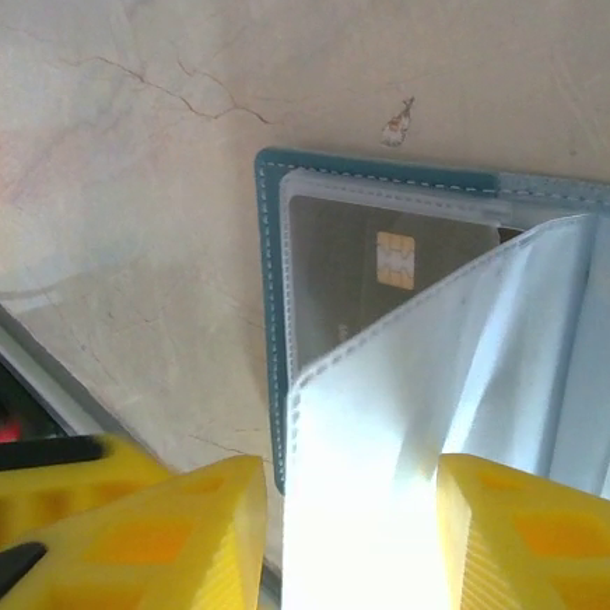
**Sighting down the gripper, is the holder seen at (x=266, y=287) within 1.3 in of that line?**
yes

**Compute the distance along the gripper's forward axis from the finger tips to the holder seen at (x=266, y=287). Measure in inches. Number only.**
2.4

